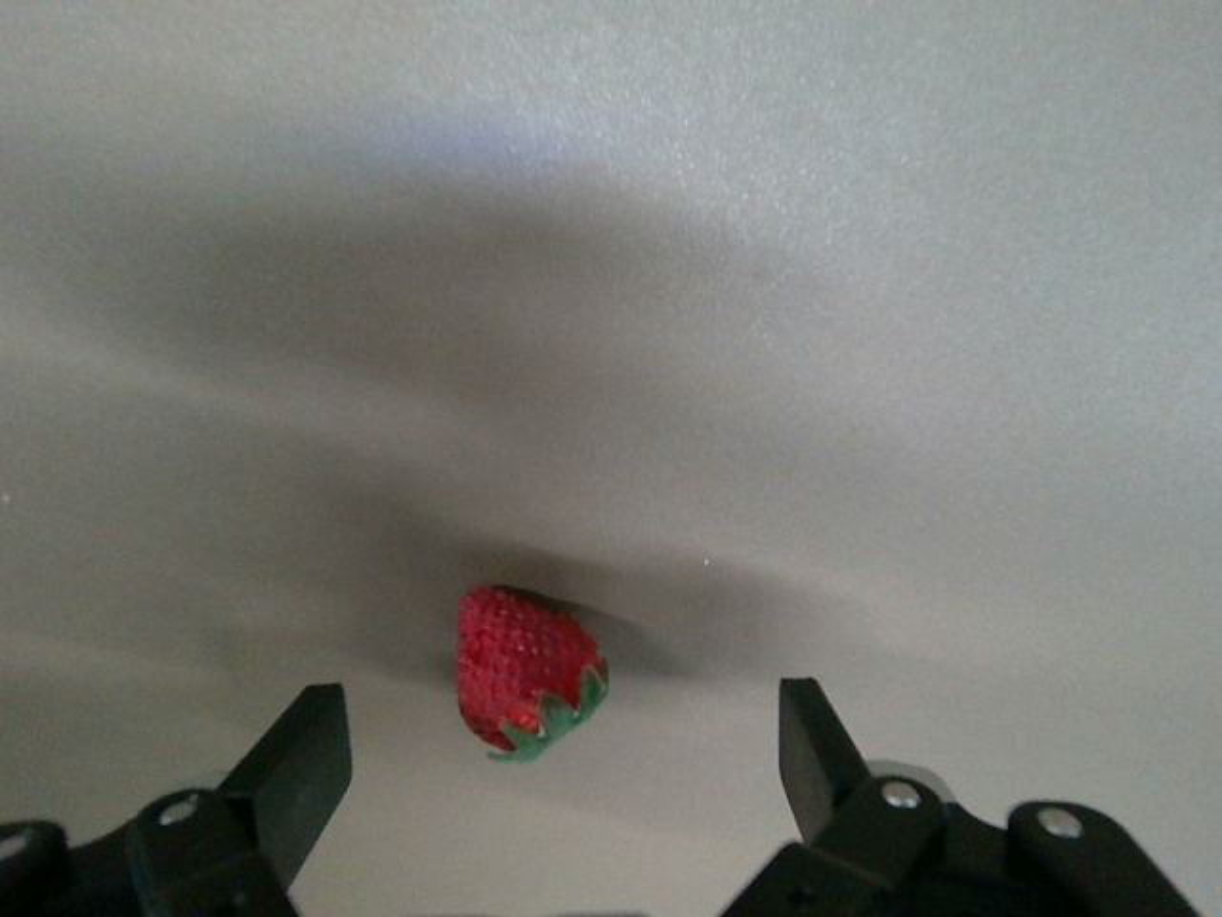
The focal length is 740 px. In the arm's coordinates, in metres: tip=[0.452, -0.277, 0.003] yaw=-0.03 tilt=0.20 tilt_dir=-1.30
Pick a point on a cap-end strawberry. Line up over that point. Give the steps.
Cap-end strawberry: at (558, 717)
Going straight down, the gripper lands at: (567, 730)
Gap right in the picture ≈ -0.001 m
Gap up in the picture ≈ 0.004 m
Picture right, in the arm's axes = (cos(yaw), sin(yaw)) = (cos(-0.03), sin(-0.03)) = (1.000, -0.030)
Picture up, in the arm's axes = (-sin(yaw), cos(yaw)) = (0.030, 1.000)
Move = gap right × picture right + gap up × picture up = -0.001 × (1.000, -0.030) + 0.004 × (0.030, 1.000) = (-0.001, 0.004) m
Goal = tip + move = (0.452, -0.277) + (-0.001, 0.004) = (0.451, -0.273) m
Length of the move = √((-0.001)² + 0.004²) = 0.004 m
Already lined up (within 0.02 m)? 0.004 < 0.02, so yes
